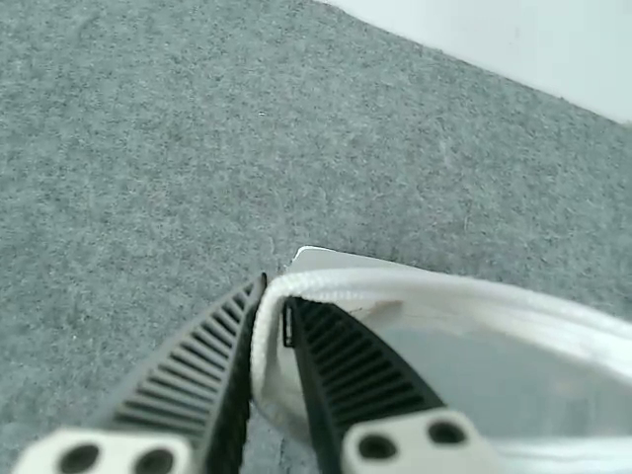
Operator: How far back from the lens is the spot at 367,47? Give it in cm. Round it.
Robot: 41
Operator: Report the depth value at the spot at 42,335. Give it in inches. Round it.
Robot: 11
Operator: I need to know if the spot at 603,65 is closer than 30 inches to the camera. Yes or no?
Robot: yes
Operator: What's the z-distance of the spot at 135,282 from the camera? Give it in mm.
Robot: 296
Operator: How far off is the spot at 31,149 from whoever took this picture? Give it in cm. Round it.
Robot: 33
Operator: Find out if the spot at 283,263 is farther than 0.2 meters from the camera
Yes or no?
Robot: yes
